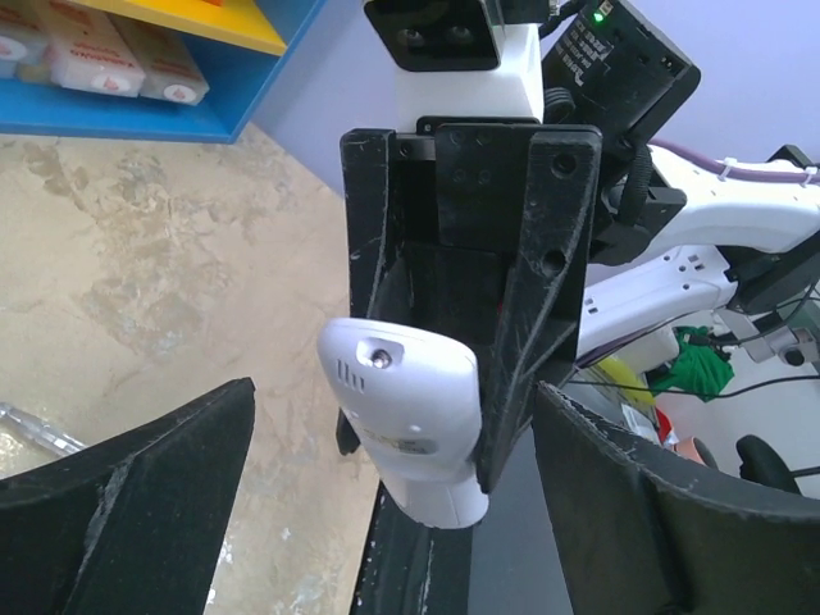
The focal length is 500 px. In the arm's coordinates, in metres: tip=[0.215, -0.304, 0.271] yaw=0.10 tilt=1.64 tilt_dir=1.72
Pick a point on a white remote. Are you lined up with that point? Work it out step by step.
White remote: pixel (402, 381)
Going straight down, the gripper lands at: (390, 394)
Offset right in the picture: about -0.007 m, ignoring height (the point only appears right of the landing spot because of the viewpoint)
Offset up in the picture: about -0.007 m, ignoring height (the point only appears above the landing spot because of the viewpoint)
Picture right, in the arm's axes = (cos(yaw), sin(yaw)) = (cos(0.10), sin(0.10)) = (0.995, 0.100)
Picture up, in the arm's axes = (-sin(yaw), cos(yaw)) = (-0.100, 0.995)
Move = offset right * picture right + offset up * picture up = -0.007 * (0.995, 0.100) + (-0.007) * (-0.100, 0.995) = (-0.006, -0.008) m
Goal = tip + move = (0.215, -0.304) + (-0.006, -0.008) = (0.209, -0.312) m
Distance to move = sqrt((-0.006)^2 + (-0.008)^2) = 0.010 m
Lined up (within 0.02 m)? 0.010 < 0.02, so yes
